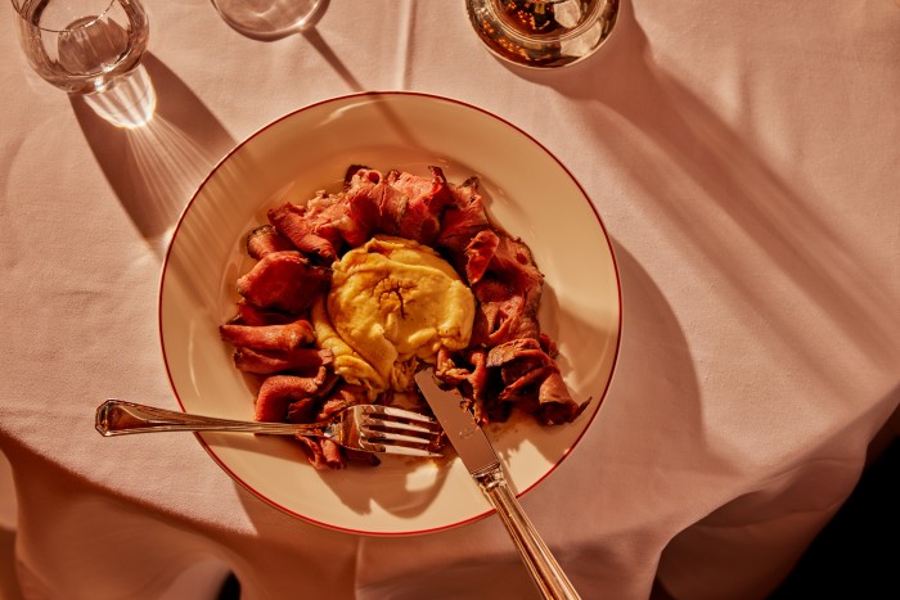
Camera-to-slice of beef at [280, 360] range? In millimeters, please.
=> 742 millimetres
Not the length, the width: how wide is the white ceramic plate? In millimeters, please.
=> 269 millimetres
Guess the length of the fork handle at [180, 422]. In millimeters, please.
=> 125 millimetres
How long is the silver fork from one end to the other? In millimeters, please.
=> 198 millimetres
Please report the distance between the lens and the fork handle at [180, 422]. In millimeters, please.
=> 706 millimetres
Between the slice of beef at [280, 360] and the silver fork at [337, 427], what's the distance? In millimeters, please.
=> 55 millimetres
